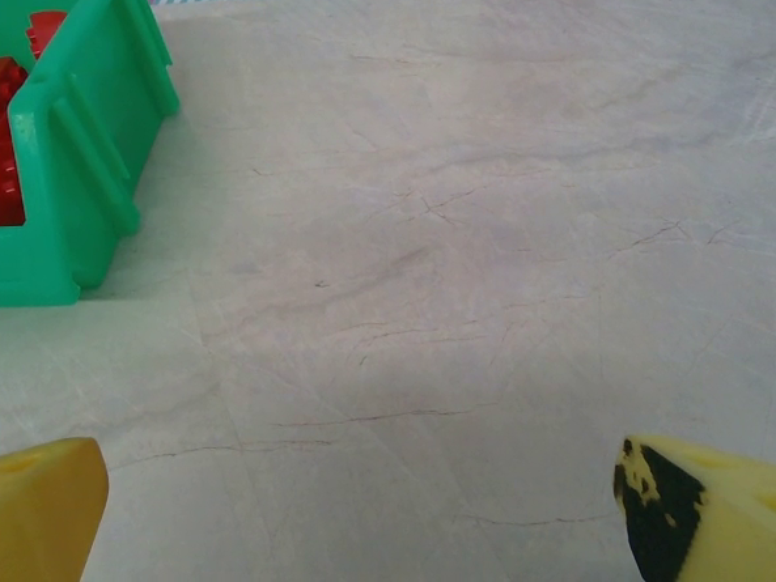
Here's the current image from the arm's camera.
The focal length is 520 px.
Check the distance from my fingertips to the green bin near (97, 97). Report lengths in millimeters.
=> approx 190 millimeters
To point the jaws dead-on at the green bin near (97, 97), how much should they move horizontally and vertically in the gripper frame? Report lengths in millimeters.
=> 106 millimeters left, 43 millimeters up
